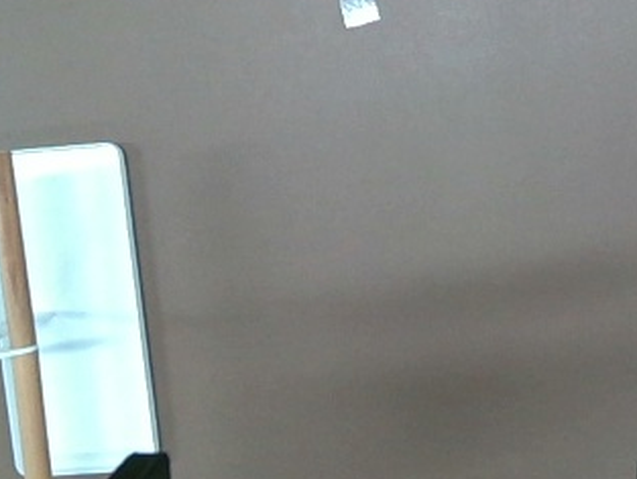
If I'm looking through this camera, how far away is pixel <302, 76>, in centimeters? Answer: 56 cm
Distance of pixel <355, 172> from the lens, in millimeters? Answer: 563 mm
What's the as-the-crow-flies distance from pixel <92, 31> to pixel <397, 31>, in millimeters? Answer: 219 mm
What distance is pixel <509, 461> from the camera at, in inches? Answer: 23 in
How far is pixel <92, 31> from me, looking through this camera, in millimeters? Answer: 587 mm
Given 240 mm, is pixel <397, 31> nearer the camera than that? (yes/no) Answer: No
